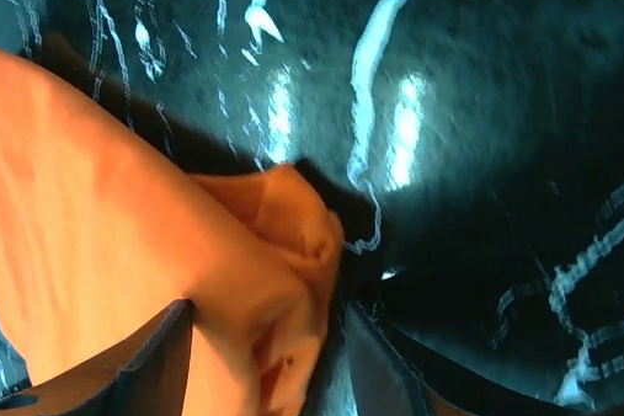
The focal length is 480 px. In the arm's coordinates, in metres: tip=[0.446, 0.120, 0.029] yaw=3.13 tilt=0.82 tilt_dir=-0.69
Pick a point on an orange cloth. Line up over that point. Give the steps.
Orange cloth: at (94, 232)
Going straight down, the gripper lands at: (267, 309)
Gap right in the picture: about -0.079 m
Gap up in the picture: about 0.010 m
Picture right, in the arm's axes = (cos(yaw), sin(yaw)) = (cos(3.13), sin(3.13)) = (-1.000, 0.012)
Picture up, in the arm's axes = (-sin(yaw), cos(yaw)) = (-0.012, -1.000)
Move = gap right * picture right + gap up * picture up = -0.079 * (-1.000, 0.012) + 0.010 * (-0.012, -1.000) = (0.079, -0.011) m
Goal = tip + move = (0.446, 0.120) + (0.079, -0.011) = (0.525, 0.109) m
Distance to move = sqrt(0.079^2 + (-0.011)^2) = 0.080 m
Lined up to begin with (within 0.02 m)? 0.080 >= 0.02, so no
